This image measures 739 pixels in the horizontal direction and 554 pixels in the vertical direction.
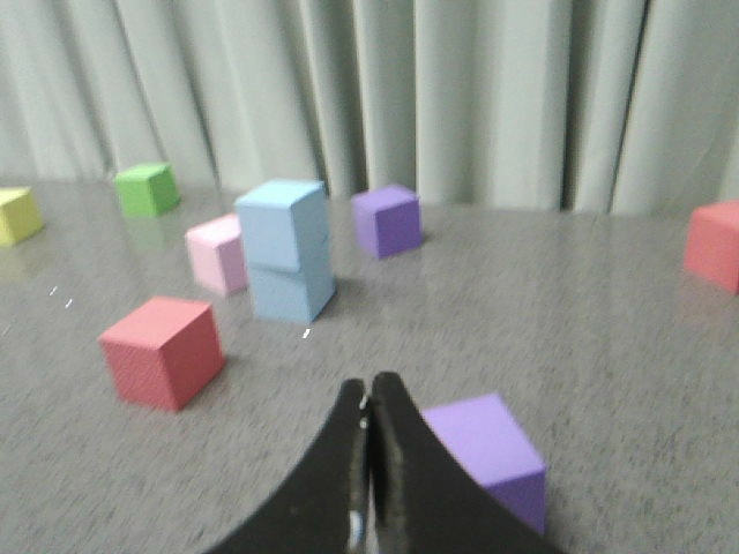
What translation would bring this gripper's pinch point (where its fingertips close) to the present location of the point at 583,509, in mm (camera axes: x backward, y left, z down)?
(-210, -121, 108)

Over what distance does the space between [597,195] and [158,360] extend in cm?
54.7

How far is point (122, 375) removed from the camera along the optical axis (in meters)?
0.449

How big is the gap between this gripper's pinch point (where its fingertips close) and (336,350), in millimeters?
384

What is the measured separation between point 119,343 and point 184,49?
617 millimetres

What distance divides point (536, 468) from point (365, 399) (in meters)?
0.211

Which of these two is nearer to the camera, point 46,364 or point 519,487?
point 519,487

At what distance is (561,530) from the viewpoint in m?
0.316

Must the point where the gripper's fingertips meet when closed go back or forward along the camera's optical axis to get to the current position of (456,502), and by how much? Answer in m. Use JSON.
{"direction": "back", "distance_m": 0.046}

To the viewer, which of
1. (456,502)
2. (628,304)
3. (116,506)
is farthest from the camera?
(628,304)

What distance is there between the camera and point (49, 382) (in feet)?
1.634

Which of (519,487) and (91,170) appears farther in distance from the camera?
(91,170)

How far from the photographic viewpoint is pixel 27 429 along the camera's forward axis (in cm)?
44.3

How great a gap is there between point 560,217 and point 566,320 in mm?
238

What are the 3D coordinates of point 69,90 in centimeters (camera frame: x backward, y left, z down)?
(-101.1, 52.2, -30.5)

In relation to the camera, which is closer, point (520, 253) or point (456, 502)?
point (456, 502)

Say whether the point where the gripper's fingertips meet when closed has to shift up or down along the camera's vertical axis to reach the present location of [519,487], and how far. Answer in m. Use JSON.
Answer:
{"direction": "down", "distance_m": 0.077}

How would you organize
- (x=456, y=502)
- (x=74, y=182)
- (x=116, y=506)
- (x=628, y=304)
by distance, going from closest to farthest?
(x=456, y=502), (x=116, y=506), (x=628, y=304), (x=74, y=182)

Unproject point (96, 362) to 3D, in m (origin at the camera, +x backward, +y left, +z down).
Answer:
(-0.519, 0.244, 0.090)

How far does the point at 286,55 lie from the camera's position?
32.30 inches

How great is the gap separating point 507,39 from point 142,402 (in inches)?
22.14

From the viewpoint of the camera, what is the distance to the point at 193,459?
0.395m

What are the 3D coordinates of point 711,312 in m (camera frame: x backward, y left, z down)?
(-0.491, -0.296, 0.042)

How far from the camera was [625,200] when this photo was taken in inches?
27.41

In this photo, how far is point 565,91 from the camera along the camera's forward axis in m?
0.690

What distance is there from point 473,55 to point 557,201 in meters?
0.214

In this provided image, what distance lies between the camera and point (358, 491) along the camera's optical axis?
7.8 centimetres
